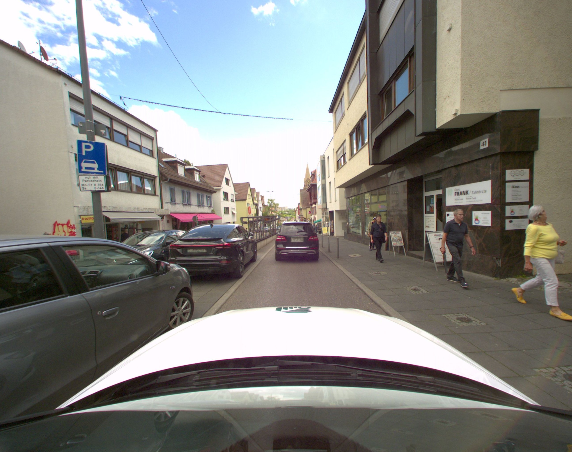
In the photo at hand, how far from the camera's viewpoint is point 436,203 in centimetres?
779

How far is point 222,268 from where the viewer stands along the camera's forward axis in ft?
18.4

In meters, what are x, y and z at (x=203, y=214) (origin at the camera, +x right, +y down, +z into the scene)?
(-11.12, -1.58, 29.25)

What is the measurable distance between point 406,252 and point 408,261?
4.37 feet

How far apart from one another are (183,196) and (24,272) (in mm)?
25565

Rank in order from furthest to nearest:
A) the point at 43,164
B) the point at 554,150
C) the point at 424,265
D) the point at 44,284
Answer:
1. the point at 43,164
2. the point at 424,265
3. the point at 554,150
4. the point at 44,284

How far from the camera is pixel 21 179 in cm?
1257

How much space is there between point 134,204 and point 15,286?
18.5 meters

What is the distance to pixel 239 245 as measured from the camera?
20.5 ft

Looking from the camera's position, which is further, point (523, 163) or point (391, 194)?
point (391, 194)

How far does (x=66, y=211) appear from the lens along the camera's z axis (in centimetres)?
1259

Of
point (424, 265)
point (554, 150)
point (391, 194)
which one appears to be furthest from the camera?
point (391, 194)

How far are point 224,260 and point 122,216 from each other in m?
12.4

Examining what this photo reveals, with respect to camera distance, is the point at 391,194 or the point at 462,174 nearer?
the point at 462,174

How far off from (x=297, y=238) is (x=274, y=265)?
145cm

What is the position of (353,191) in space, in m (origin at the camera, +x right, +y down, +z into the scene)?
(4.82, -2.40, 15.27)

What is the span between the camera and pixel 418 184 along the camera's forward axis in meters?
8.48

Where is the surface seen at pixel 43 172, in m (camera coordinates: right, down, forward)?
(-13.77, -3.02, 12.50)

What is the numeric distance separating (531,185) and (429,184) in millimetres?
3791

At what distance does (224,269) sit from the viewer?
18.6 ft

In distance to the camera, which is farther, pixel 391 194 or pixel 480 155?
pixel 391 194

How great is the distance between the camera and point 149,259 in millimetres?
2617

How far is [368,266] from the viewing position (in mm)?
7312
